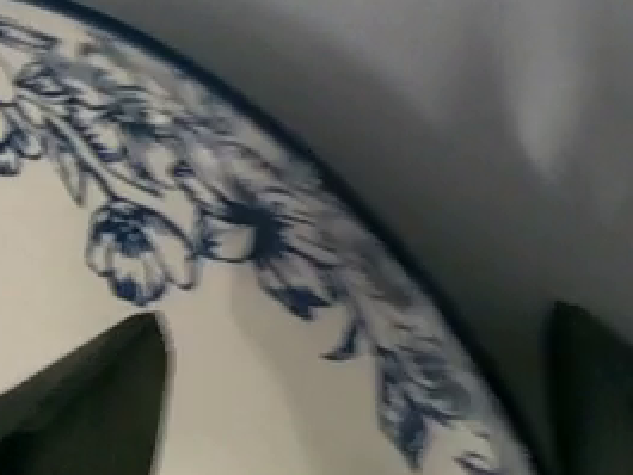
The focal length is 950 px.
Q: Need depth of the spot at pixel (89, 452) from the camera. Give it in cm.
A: 11.4 cm.
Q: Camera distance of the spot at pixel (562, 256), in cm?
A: 13.9 cm.
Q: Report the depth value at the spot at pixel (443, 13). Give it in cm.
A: 13.4 cm.
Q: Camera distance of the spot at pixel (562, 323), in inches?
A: 5.4 in.
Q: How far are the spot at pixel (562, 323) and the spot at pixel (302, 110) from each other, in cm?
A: 5.3 cm.
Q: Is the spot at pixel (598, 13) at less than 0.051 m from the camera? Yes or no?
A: No.
